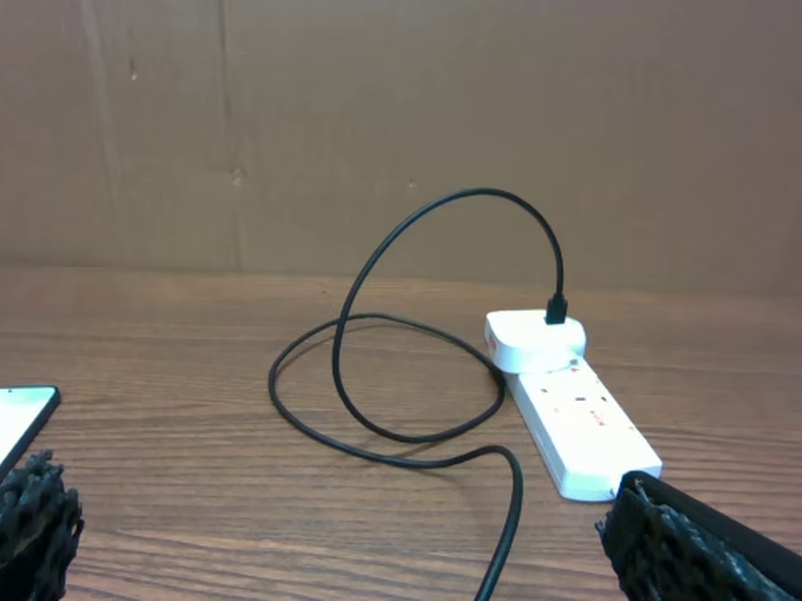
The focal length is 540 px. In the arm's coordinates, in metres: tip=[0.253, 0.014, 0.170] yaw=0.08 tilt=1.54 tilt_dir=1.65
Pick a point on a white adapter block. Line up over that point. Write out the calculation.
White adapter block: pixel (532, 344)
Spot straight below the gripper: below the image
Gap right in the image ~ 0.131 m
Gap up in the image ~ 0.271 m
Image right, in the arm's axes = (cos(yaw), sin(yaw)) = (cos(0.08), sin(0.08)) = (0.997, 0.080)
Image up, in the arm's axes = (-sin(yaw), cos(yaw)) = (-0.080, 0.997)
Move = gap right * image right + gap up * image up = 0.131 * (0.997, 0.080) + 0.271 * (-0.080, 0.997) = (0.109, 0.281) m
Goal = tip + move = (0.253, 0.014) + (0.109, 0.281) = (0.362, 0.295) m
Length of the move = sqrt(0.109**2 + 0.281**2) = 0.301 m
Lined up before moving (within 0.02 m)? 0.301 >= 0.02, so no
